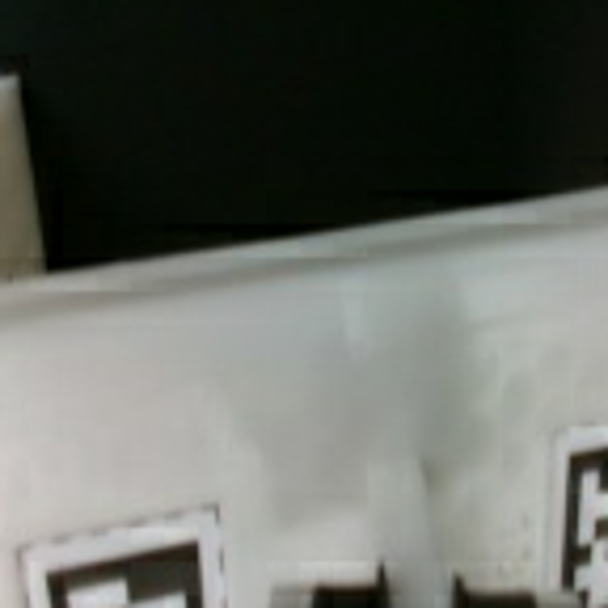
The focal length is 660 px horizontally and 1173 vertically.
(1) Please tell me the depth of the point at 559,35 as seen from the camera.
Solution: Depth: 16.4 cm.
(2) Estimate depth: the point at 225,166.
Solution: Depth: 16.5 cm.
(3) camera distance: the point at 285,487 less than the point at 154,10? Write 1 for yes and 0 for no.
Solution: 1
